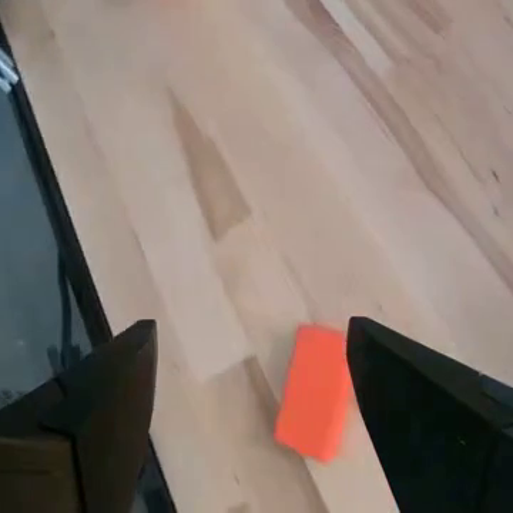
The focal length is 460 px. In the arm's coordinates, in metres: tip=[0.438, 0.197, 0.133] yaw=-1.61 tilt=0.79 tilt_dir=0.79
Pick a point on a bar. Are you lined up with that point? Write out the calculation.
Bar: pixel (315, 392)
Going straight down, the gripper lands at: (408, 330)
Gap right in the picture ≈ -0.040 m
Gap up in the picture ≈ -0.030 m
Picture right, in the arm's axes = (cos(yaw), sin(yaw)) = (cos(-1.61), sin(-1.61)) = (-0.039, -0.999)
Picture up, in the arm's axes = (-sin(yaw), cos(yaw)) = (0.999, -0.039)
Move = gap right × picture right + gap up × picture up = -0.040 × (-0.039, -0.999) + (-0.030) × (0.999, -0.039) = (-0.028, 0.041) m
Goal = tip + move = (0.438, 0.197) + (-0.028, 0.041) = (0.410, 0.238) m
Distance to move = √((-0.028)² + 0.041²) = 0.050 m
Lined up (within 0.02 m)? 0.050 ≥ 0.02, so no
